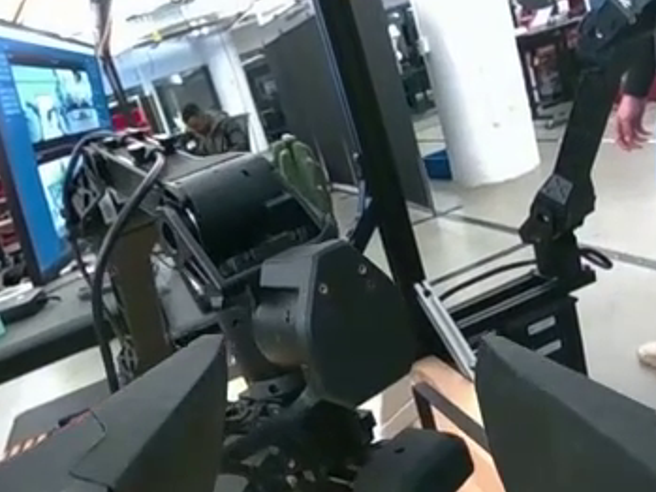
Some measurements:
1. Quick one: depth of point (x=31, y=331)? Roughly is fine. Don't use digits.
nine hundred ninety-one millimetres
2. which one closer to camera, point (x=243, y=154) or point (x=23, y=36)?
point (x=243, y=154)
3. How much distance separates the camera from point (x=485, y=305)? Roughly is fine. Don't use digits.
eight hundred ninety-one millimetres
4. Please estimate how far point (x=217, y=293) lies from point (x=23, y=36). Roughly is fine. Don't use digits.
nine hundred forty millimetres
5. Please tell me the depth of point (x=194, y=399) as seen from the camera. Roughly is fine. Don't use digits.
eighty-two millimetres
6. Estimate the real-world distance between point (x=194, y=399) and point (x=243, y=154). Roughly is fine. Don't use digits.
two hundred eighty-six millimetres
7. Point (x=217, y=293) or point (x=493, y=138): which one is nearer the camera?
point (x=217, y=293)
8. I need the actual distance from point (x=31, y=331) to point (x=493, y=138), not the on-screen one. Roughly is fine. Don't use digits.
three thousand six hundred fifty-five millimetres
